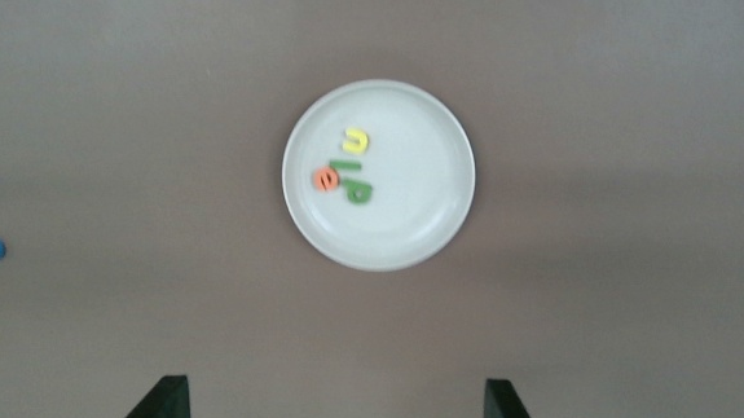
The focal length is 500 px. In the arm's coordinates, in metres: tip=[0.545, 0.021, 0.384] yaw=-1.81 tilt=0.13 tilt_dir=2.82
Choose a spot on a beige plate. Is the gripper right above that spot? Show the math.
Beige plate: pixel (378, 175)
Spot straight below the gripper: (364, 176)
Gap right in the image ≈ 0.015 m
Gap up in the image ≈ 0.002 m
Image right, in the arm's axes = (cos(yaw), sin(yaw)) = (cos(-1.81), sin(-1.81)) = (-0.237, -0.972)
Image up, in the arm's axes = (-sin(yaw), cos(yaw)) = (0.972, -0.237)
Move = gap right · image right + gap up · image up = 0.015 · (-0.237, -0.972) + 0.002 · (0.972, -0.237) = (-0.002, -0.015) m
New position = tip + move = (0.545, 0.021) + (-0.002, -0.015) = (0.543, 0.006) m
Distance to move = √((-0.002)² + (-0.015)²) = 0.015 m
Lined up (within 0.02 m)? 0.015 < 0.02, so yes
